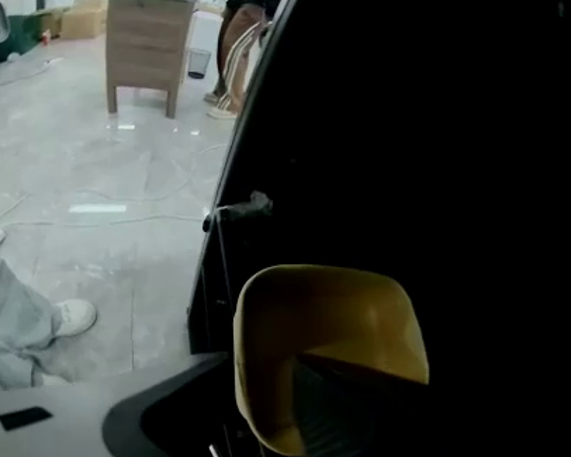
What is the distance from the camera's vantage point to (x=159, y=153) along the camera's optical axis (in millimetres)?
933

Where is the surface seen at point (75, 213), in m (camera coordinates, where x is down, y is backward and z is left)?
(-0.083, -0.614, 0.825)

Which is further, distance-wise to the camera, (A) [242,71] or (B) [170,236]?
(A) [242,71]

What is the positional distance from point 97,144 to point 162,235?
26.78 inches

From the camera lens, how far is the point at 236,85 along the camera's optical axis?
1.153 meters

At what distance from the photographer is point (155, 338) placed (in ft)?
1.789

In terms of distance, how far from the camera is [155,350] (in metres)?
0.526

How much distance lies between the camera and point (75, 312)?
43.6 cm

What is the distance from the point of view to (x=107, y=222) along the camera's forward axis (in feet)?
2.159

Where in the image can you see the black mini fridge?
[508, 103]

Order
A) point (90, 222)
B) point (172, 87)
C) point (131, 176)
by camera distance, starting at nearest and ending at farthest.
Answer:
point (90, 222) → point (131, 176) → point (172, 87)

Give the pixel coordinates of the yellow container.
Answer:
(334, 312)

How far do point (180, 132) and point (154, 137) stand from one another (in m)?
0.152

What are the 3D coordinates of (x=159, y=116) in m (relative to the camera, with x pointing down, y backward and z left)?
(-0.700, -1.090, 0.738)

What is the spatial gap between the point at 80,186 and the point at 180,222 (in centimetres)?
50.0

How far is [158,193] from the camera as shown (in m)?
0.817

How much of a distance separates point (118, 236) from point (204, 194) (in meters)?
0.402

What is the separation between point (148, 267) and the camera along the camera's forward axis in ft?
2.126

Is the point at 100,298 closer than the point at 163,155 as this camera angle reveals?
Yes
